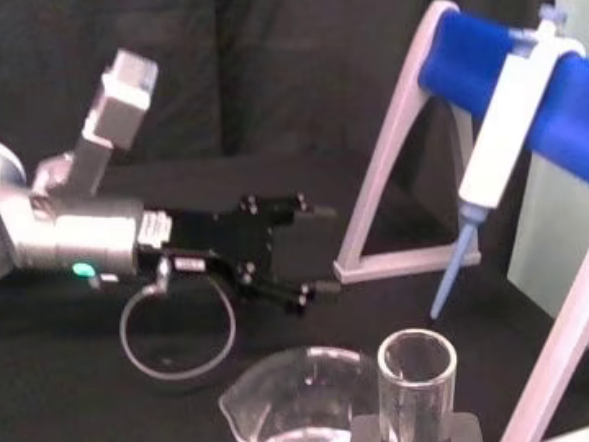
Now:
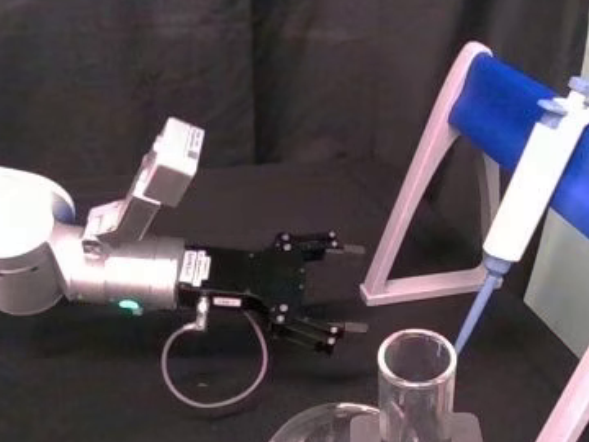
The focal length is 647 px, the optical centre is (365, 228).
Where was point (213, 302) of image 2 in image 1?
[175, 264]
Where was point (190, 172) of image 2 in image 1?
[142, 106]
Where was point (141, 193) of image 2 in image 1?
[90, 133]
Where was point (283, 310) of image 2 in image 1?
[250, 269]
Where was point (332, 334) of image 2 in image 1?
[303, 294]
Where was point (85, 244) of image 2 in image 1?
[34, 200]
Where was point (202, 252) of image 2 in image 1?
[162, 214]
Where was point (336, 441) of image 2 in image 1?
[309, 392]
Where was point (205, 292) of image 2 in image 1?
[166, 253]
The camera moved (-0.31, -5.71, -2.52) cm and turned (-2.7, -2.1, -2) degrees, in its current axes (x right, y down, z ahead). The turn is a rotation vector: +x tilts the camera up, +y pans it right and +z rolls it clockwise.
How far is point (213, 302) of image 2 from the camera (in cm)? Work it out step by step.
In image 1: (175, 264)
Lens distortion: small
With the camera's turn undone = (175, 264) rotated by (2.7, 2.1, 2) degrees = (200, 227)
Disparity in y = 227 − 302 = -75 px
Pixels from centre = 227 − 228 = -1 px
Depth = (focal length × move down − pixels from centre × move ahead) / disparity = (647 × (-5.71) − (-1) × (-2.52)) / (-75) = (-3694.37 − 2.52) / (-75) = -3696.89 / (-75) = 49.3 cm
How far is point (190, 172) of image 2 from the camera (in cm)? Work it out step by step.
In image 1: (142, 106)
Lens distortion: small
With the camera's turn undone = (142, 106) rotated by (2.7, 2.1, 2) degrees = (171, 68)
Disparity in y = 68 − 172 = -104 px
Pixels from centre = 68 − 228 = -160 px
Depth = (focal length × move down − pixels from centre × move ahead) / disparity = (647 × (-5.71) − (-160) × (-2.52)) / (-104) = (-3694.37 − 403.2) / (-104) = -4097.57 / (-104) = 39.4 cm
